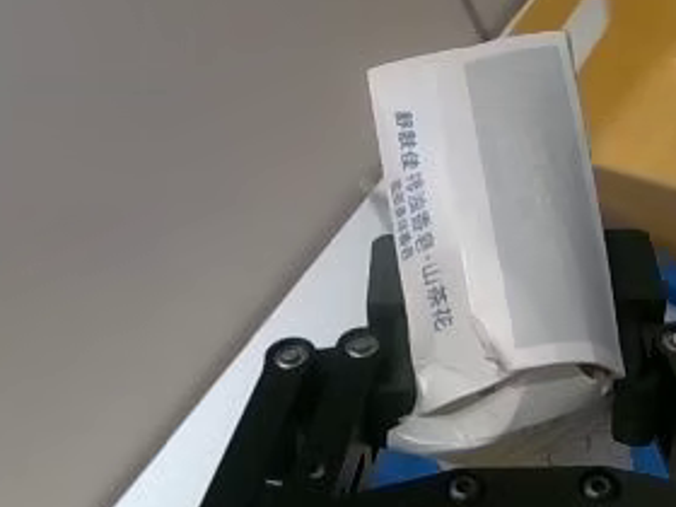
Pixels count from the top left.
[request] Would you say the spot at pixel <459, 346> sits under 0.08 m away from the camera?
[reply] No.
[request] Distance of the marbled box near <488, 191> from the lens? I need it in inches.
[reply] 6.0 in.
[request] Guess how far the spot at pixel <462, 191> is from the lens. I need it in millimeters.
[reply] 155 mm.
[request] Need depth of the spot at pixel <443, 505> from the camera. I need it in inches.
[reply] 4.5 in.
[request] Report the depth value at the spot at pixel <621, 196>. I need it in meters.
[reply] 0.415 m.
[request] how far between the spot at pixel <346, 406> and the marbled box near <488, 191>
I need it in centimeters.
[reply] 4.1 cm.
